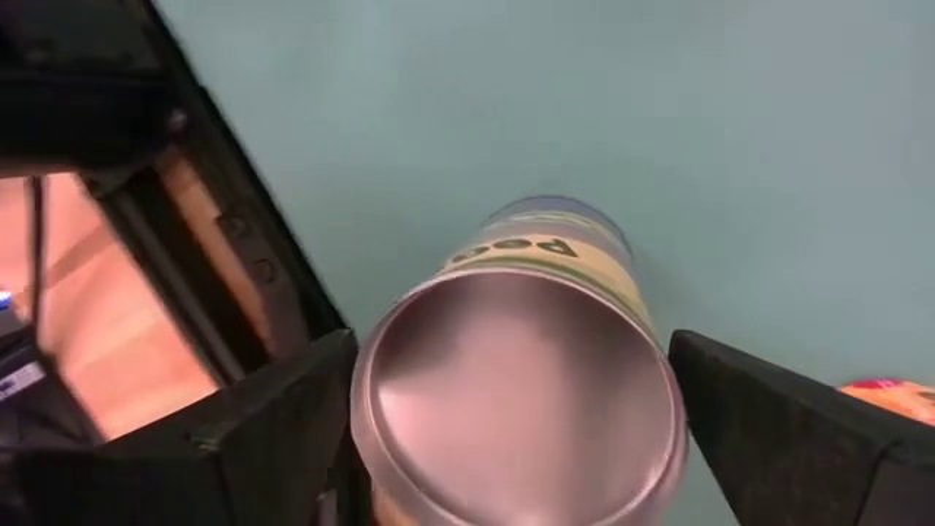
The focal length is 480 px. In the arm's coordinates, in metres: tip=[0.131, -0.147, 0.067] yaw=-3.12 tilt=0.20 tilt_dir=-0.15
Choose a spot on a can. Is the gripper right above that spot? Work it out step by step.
Can: at (520, 387)
Going straight down, the gripper lands at: (515, 349)
Error right in the image ≈ 0.003 m
Error up in the image ≈ 0.003 m
Image right, in the arm's axes = (cos(yaw), sin(yaw)) = (cos(-3.12), sin(-3.12)) = (-1.000, -0.022)
Image up, in the arm's axes = (-sin(yaw), cos(yaw)) = (0.022, -1.000)
Move = error right * image right + error up * image up = 0.003 * (-1.000, -0.022) + 0.003 * (0.022, -1.000) = (-0.003, -0.003) m
New position = tip + move = (0.131, -0.147) + (-0.003, -0.003) = (0.128, -0.150) m
Distance to move = sqrt((-0.003)^2 + (-0.003)^2) = 0.004 m
Lined up (within 0.02 m)? 0.004 < 0.02, so yes
